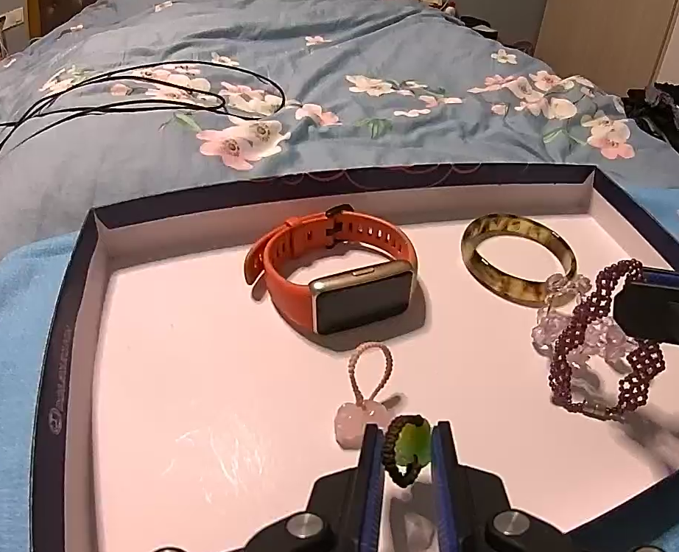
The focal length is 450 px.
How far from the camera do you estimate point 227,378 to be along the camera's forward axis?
164mm

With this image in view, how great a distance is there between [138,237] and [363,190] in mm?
116

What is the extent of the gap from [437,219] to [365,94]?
54.8cm

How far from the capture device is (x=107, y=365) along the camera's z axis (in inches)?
6.52

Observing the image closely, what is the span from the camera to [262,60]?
83.2cm

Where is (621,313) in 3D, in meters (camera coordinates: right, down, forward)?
(0.090, 0.010, 0.124)

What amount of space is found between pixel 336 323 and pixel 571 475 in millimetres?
107

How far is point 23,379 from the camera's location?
15.7 centimetres

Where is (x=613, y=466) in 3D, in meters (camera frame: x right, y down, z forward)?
(0.101, 0.070, 0.135)

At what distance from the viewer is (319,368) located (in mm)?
169

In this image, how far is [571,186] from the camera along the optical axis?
0.848ft

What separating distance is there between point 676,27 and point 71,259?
6.910 ft

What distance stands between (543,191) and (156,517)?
0.262 metres

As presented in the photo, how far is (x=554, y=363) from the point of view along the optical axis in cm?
16.0

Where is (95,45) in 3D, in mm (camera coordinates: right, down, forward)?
(-496, -460, 718)

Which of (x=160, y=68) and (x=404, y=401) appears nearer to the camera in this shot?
(x=404, y=401)

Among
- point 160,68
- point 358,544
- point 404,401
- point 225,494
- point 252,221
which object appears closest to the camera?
point 358,544

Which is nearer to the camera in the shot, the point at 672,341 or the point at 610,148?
the point at 672,341

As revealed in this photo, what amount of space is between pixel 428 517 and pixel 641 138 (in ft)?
2.465

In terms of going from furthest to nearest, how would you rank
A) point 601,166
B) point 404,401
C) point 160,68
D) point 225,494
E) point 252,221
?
point 160,68 → point 601,166 → point 252,221 → point 404,401 → point 225,494

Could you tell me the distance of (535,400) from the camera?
0.159m

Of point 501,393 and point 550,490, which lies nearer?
point 550,490

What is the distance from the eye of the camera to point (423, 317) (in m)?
0.191
